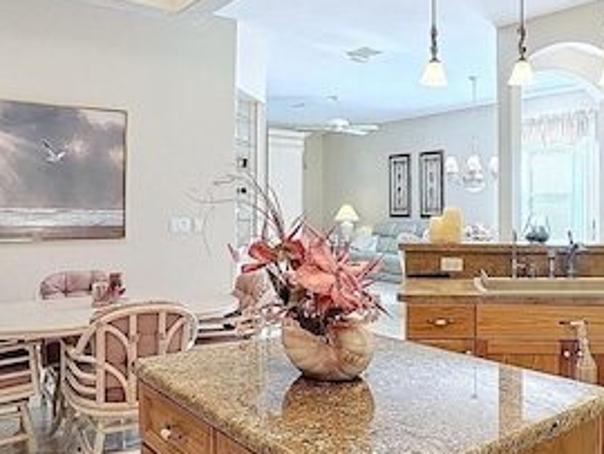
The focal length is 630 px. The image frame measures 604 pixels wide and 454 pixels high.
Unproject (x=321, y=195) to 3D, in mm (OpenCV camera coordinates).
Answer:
(479, -651, 12881)

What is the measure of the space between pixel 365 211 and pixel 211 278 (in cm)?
661

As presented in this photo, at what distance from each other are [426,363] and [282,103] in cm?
820

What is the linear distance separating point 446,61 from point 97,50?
3.31m

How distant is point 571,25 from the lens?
451 cm

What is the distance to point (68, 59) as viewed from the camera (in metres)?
4.80

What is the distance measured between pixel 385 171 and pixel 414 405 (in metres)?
10.2

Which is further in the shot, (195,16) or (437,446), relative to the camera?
(195,16)

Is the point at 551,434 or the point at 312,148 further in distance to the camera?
the point at 312,148

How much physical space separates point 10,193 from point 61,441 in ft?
5.74

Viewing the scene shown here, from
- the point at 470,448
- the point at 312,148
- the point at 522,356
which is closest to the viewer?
the point at 470,448

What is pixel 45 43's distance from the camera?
4720mm

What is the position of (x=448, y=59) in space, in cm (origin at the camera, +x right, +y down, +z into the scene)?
(152, -172, 622)

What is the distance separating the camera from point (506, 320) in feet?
8.78

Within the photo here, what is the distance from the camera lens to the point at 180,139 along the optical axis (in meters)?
5.27

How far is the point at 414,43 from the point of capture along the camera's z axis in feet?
18.9

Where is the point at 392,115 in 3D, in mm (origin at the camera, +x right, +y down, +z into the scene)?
(1550, -1856, 10257)

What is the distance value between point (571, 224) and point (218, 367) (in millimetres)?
7172

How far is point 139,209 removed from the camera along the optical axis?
202 inches

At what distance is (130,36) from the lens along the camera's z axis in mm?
5013

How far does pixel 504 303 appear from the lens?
2671mm

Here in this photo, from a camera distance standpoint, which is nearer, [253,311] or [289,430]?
[289,430]

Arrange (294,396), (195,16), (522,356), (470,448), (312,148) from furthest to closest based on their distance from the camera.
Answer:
(312,148) → (195,16) → (522,356) → (294,396) → (470,448)
